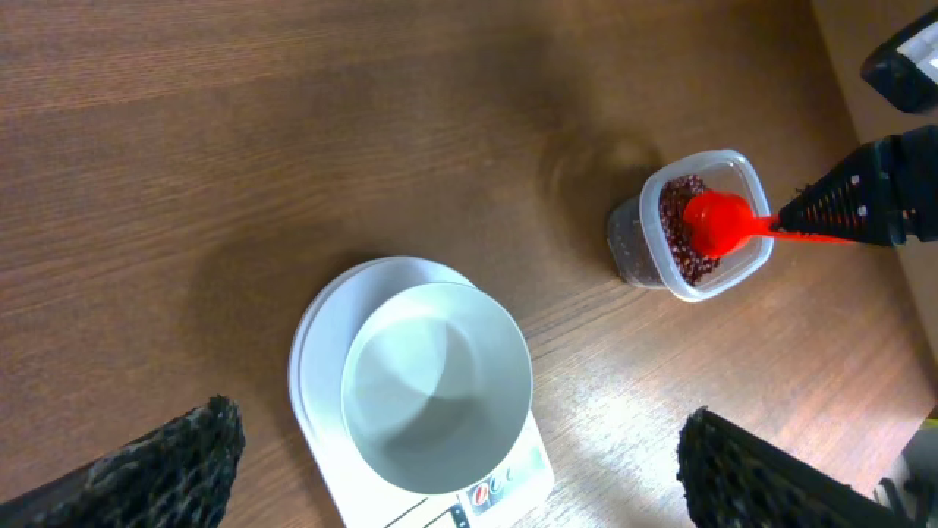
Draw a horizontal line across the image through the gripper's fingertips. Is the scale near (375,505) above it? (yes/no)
No.
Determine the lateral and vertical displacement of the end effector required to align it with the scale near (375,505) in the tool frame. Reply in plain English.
In its own frame, the gripper should go toward the scale near (375,505) by 2.4 inches to the left and 8.0 inches down.
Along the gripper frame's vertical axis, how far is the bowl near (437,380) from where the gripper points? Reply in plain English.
The gripper's vertical error to the bowl near (437,380), expressed in its own frame, is 5.4 inches down.
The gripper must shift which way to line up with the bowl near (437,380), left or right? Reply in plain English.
Measured against the claw, the bowl near (437,380) lies left.
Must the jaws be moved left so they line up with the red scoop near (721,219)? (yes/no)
No.
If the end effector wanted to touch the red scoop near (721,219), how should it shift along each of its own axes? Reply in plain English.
In the end effector's own frame, reaching the red scoop near (721,219) takes a move of 8.8 inches to the right, 3.0 inches down and 12.7 inches forward.
